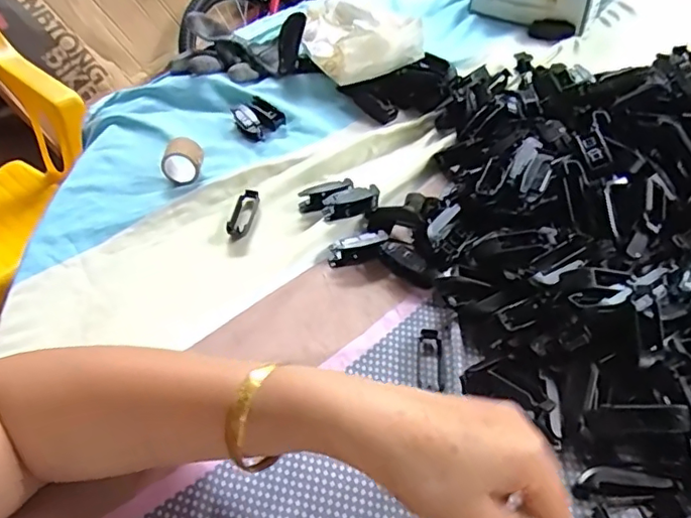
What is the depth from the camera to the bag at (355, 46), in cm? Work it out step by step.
Edge pixels: (301, 40), (423, 40)
Physical size across the line of sight ≈ 12.7 cm
Size in the image = 423 - 301 = 122 px
Focal length ≈ 570 px
Distance from the camera = focal length * physical size / size in the image = 570 * 12.7 / 122 = 59.3 cm
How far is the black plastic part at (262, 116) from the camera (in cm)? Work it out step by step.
Edge pixels: (241, 133), (277, 107)
Physical size across the line of sight ≈ 4.3 cm
Size in the image = sqrt((277 - 241)^2 + (133 - 107)^2) = 44 px
Distance from the camera = focal length * physical size / size in the image = 570 * 4.3 / 44 = 55.7 cm
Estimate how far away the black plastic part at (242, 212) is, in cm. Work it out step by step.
Edge pixels: (255, 190), (232, 241)
Physical size across the line of sight ≈ 4.7 cm
Size in the image = sqrt((255 - 232)^2 + (241 - 190)^2) = 56 px
Distance from the camera = focal length * physical size / size in the image = 570 * 4.7 / 56 = 47.8 cm
